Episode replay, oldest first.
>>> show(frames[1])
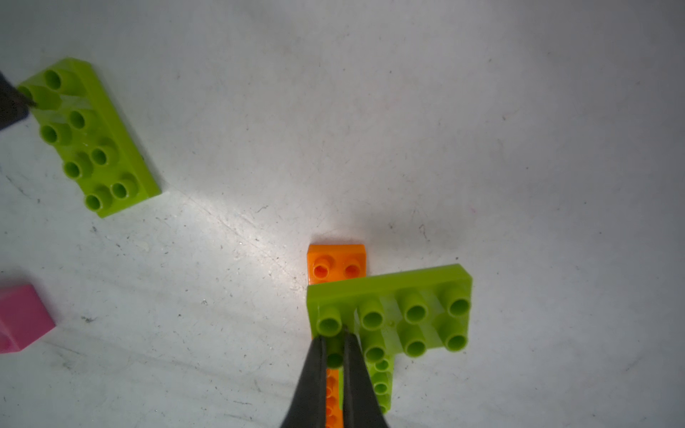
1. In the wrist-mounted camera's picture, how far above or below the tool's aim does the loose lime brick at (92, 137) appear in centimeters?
For the arm to point straight at the loose lime brick at (92, 137), its up/down shift in the gripper's own frame is 6.8 centimetres up.
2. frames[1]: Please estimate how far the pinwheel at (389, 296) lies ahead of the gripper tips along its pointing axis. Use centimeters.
Along the tool axis, the pinwheel at (389, 296) sits beyond the tool tip by 0.7 centimetres.
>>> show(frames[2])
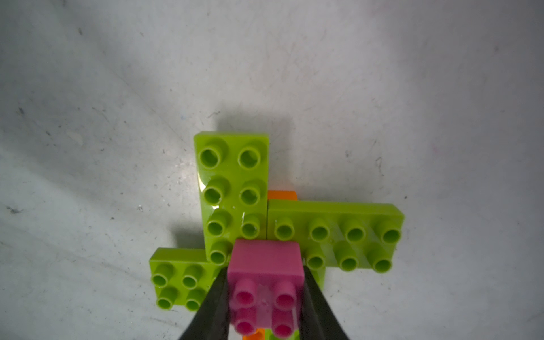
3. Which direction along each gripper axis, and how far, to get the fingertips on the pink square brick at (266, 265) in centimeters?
The end effector reaches the pink square brick at (266, 265) with its fingertips after moving 0.1 centimetres left, 2.0 centimetres up and 0.9 centimetres back.
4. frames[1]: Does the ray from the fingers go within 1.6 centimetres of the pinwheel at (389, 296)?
No
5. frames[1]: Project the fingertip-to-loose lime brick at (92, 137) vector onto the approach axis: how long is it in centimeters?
In the gripper's forward direction, the gap from the tips to the loose lime brick at (92, 137) measures 5.4 centimetres.
